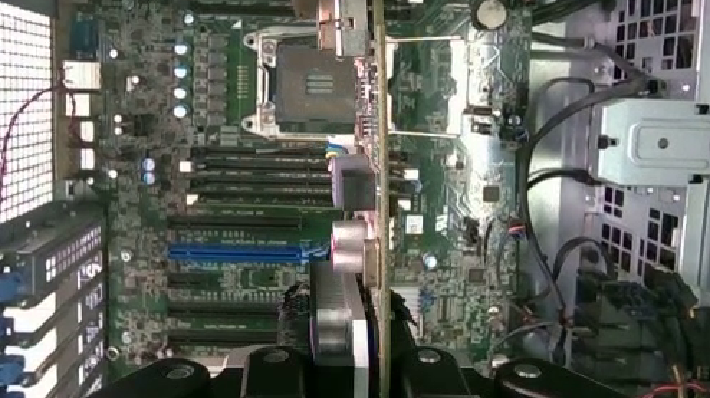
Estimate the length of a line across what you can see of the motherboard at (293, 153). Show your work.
True size ≈ 28.9 cm
Edge pixels: (83, 158), (514, 149)
Size in the image = √((514 − 83)² + (158 − 149)²) = 431 px
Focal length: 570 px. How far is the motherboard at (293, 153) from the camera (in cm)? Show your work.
Distance from the camera = focal length × true size / size in the image = 570 × 28.9 / 431 = 38.2 cm
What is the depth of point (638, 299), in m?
0.31
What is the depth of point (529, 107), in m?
0.39
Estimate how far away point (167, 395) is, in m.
0.09
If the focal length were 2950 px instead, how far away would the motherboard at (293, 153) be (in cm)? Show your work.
Distance from the camera = focal length × true size / size in the image = 2950 × 28.9 / 431 = 197.8 cm
